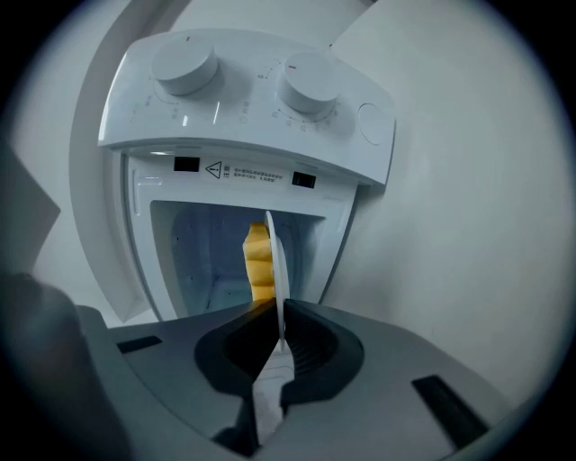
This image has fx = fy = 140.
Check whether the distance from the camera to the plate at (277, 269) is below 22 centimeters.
yes

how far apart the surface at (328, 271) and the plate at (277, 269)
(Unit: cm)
10.2 centimeters

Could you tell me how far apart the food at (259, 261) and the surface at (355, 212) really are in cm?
13.9 centimeters

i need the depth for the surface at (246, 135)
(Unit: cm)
6.7 centimeters

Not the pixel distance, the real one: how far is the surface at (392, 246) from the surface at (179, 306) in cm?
27.3 centimeters

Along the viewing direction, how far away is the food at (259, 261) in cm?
10.5 centimeters

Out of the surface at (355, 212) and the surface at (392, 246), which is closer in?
the surface at (392, 246)

